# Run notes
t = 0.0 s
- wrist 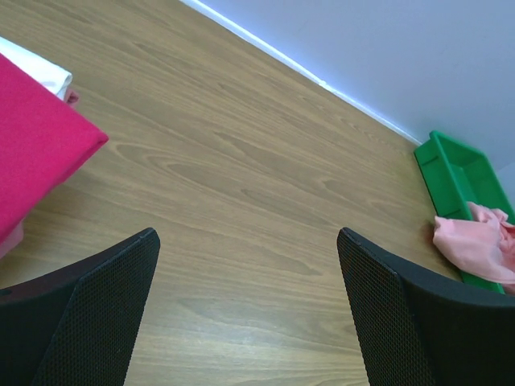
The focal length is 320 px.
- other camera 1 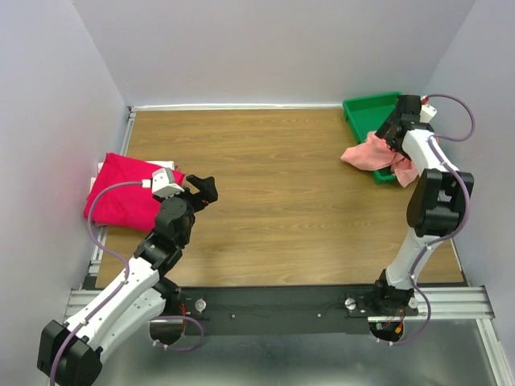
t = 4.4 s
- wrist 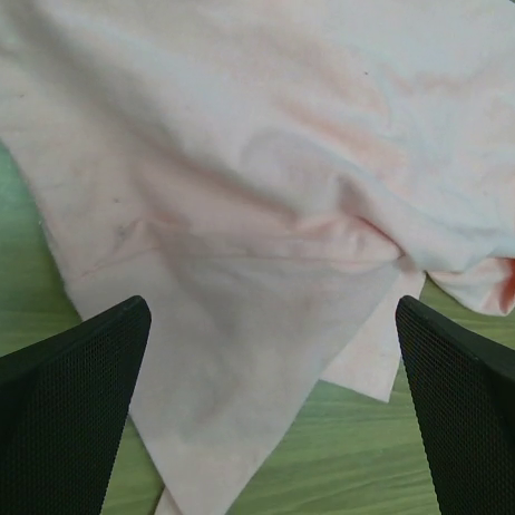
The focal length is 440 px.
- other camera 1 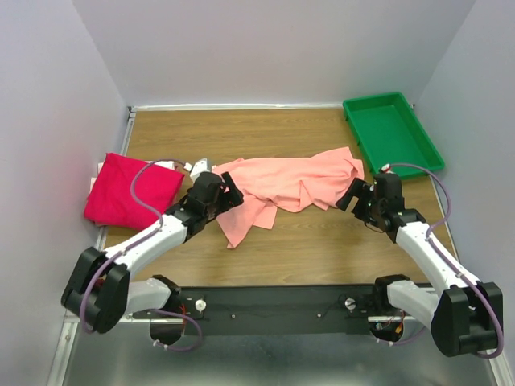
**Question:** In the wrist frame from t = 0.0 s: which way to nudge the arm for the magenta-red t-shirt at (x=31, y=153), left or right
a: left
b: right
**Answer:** a

